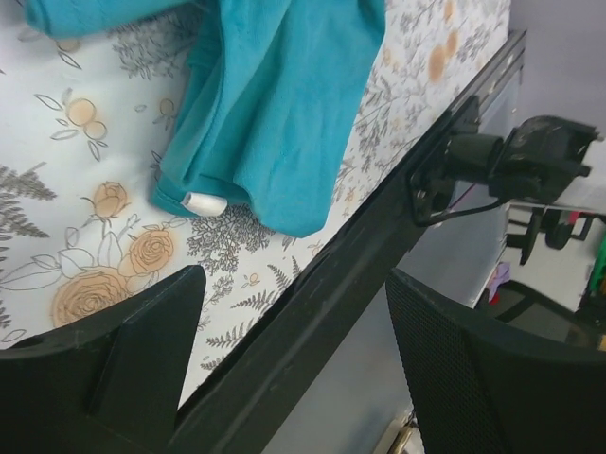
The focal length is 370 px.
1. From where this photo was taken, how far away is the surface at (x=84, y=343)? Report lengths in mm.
The camera is 71 millimetres from the surface at (x=84, y=343).
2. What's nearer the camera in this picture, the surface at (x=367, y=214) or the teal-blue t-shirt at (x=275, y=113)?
The teal-blue t-shirt at (x=275, y=113), I think.
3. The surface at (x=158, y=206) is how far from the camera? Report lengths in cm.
Around 20.4 centimetres.
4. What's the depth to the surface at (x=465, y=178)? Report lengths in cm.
I'd say 46.4 centimetres.
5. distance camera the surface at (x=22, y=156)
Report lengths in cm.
15.7 centimetres.
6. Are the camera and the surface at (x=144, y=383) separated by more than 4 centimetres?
yes
